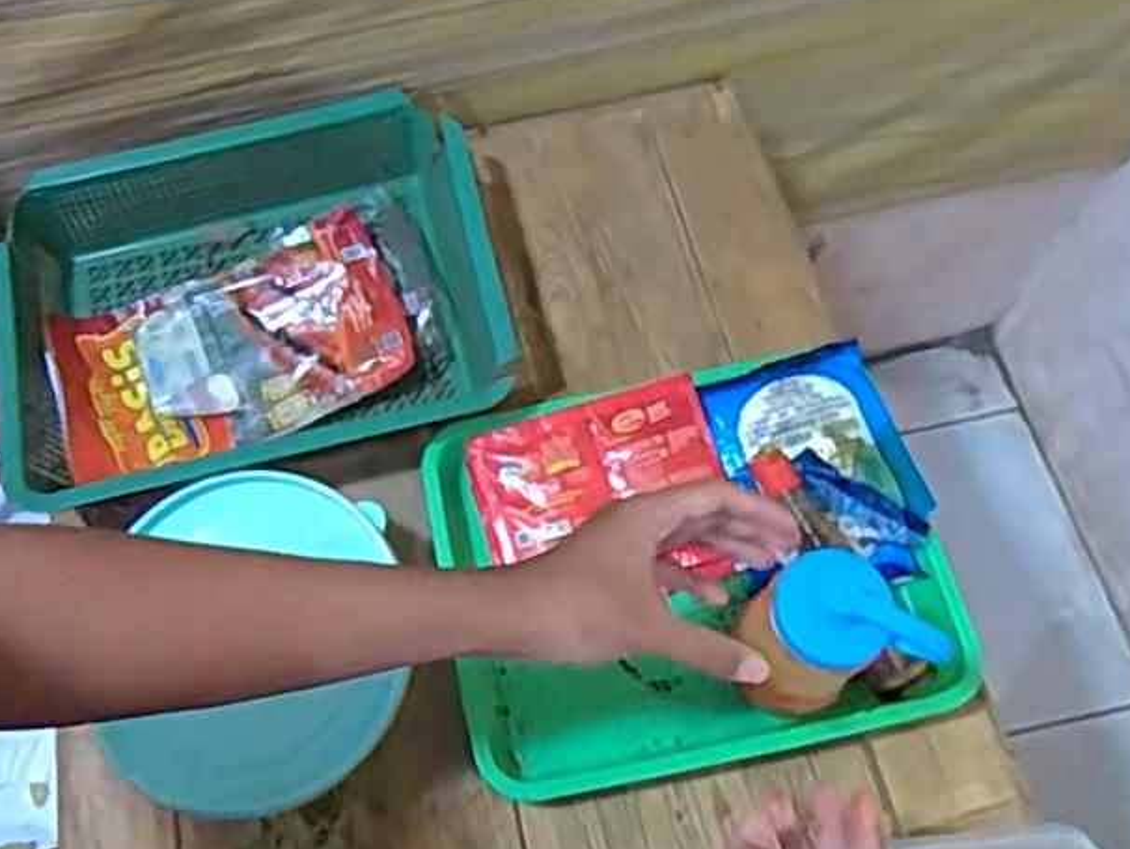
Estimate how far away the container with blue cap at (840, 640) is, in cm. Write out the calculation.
Endpoints: (732, 633), (948, 635)
Actual size ≈ 11.9 cm
Size in pixels = sqrt((948 - 732)^2 + (635 - 633)^2) = 216 px
Focal length ≈ 1100 px
Depth = focal length * actual size / size in pixels = 1100 * 11.9 / 216 = 60.6 cm
